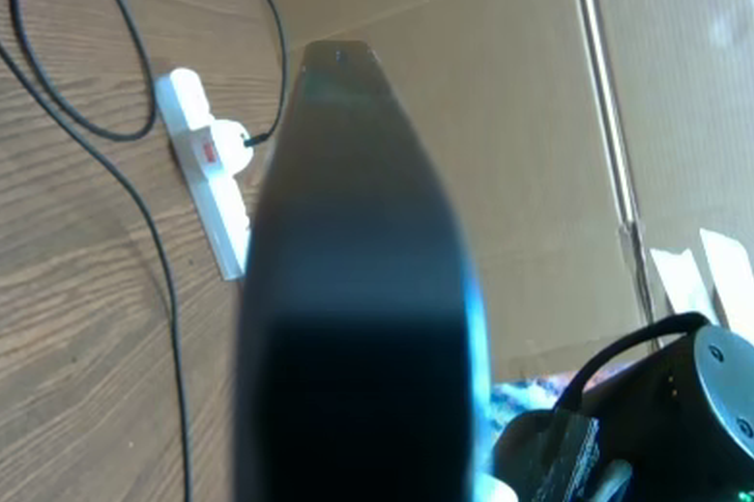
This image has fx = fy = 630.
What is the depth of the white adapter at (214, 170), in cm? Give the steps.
True size ≈ 6.4 cm
Edge pixels: (188, 181), (251, 157)
Size in pixels = √((251 - 188)² + (181 - 157)²) = 67 px
Distance = focal length · true size / size in pixels = 630 · 6.4 / 67 = 60.2 cm
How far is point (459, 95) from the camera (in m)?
0.916
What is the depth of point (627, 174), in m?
0.905
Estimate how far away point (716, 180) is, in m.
0.883
